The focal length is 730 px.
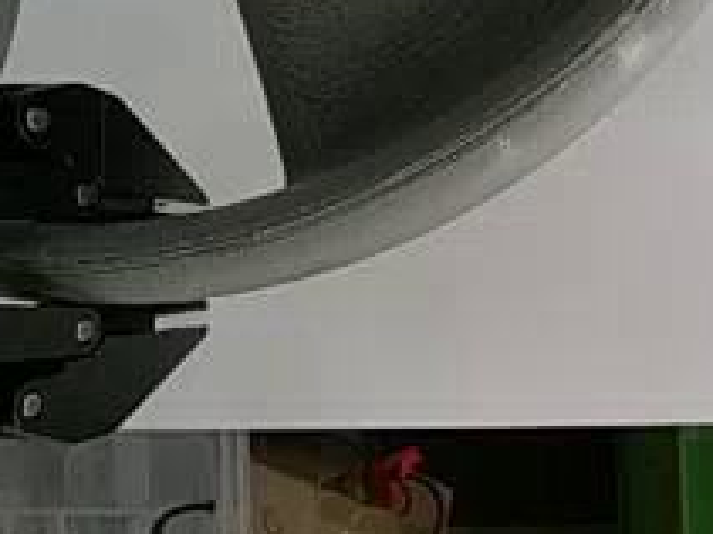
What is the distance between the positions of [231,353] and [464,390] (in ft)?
0.504

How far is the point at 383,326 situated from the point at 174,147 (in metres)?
0.184

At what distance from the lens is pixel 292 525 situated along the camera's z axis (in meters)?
0.813

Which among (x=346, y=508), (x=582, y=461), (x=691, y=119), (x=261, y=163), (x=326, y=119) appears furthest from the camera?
(x=582, y=461)

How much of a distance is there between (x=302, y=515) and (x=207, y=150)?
461mm

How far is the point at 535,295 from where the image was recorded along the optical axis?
443 mm

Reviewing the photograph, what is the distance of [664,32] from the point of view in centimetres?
11.2

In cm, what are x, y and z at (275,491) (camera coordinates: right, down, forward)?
(-8.4, 24.4, 82.3)

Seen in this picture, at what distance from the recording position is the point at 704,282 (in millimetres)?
415

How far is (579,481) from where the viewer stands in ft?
4.112

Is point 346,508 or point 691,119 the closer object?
point 691,119

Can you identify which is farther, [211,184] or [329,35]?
[211,184]

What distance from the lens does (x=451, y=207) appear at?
12.1cm

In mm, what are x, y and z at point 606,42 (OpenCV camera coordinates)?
(39, -36, 110)

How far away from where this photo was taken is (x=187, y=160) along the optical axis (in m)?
0.510

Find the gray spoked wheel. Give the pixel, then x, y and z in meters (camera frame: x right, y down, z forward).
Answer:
(440,11), at (0.016, -0.049, 0.140)

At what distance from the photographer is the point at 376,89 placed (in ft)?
0.467
